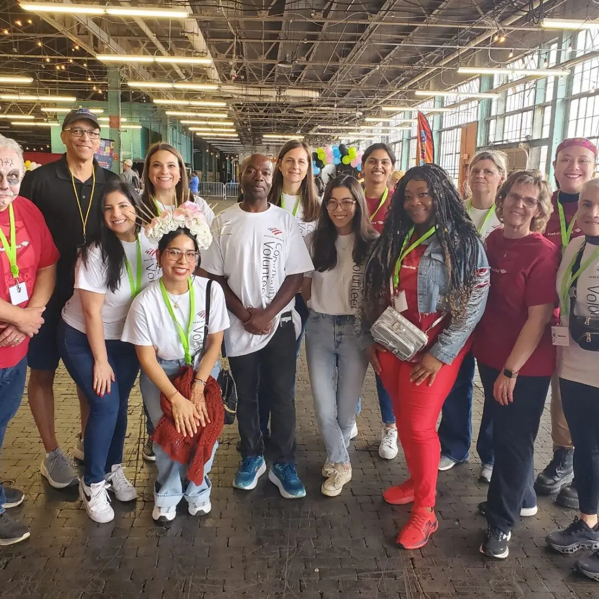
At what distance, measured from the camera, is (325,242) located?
279 cm

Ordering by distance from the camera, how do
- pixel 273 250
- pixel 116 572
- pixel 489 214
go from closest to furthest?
pixel 116 572, pixel 273 250, pixel 489 214

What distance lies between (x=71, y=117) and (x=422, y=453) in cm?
258

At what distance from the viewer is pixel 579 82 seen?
13.0 metres

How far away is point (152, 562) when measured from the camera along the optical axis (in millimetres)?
2320

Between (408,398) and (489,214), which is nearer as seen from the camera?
(408,398)

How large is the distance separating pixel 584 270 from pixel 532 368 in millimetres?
498

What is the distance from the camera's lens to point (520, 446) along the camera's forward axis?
2.37m

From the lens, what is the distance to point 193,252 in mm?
2436

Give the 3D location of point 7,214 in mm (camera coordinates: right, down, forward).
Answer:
(-1346, -393, 2312)

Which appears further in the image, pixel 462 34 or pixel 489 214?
pixel 462 34

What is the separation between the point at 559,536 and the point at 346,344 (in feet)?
4.60

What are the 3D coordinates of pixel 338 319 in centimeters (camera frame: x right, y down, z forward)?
(22, 11, 277)

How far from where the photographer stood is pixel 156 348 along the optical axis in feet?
8.21

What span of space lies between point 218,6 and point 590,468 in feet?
33.4

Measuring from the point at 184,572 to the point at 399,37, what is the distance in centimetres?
1400

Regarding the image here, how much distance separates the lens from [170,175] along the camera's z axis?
2820mm

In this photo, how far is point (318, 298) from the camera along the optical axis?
111 inches

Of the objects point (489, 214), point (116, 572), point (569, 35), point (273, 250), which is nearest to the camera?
point (116, 572)

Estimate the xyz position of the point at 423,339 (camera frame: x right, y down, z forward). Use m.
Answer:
(0.59, 0.19, 2.39)

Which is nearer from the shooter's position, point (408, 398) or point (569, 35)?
point (408, 398)

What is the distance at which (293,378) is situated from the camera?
9.51 ft

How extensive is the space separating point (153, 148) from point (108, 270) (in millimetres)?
845
